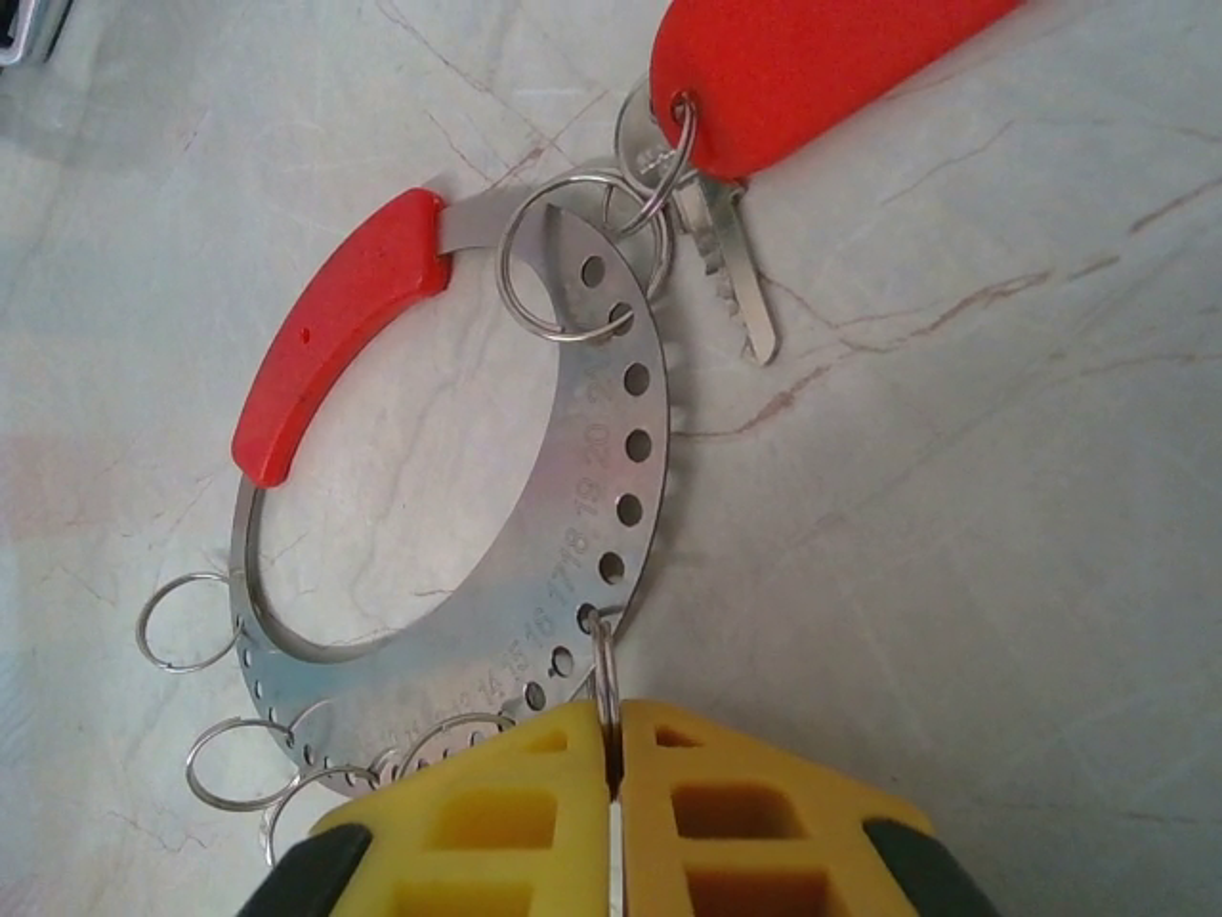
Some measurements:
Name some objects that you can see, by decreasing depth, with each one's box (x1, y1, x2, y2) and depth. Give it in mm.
- metal key ring holder: [229, 191, 668, 797]; 115 mm
- silver key: [615, 80, 779, 365]; 90 mm
- red key tag: [651, 0, 1020, 180]; 78 mm

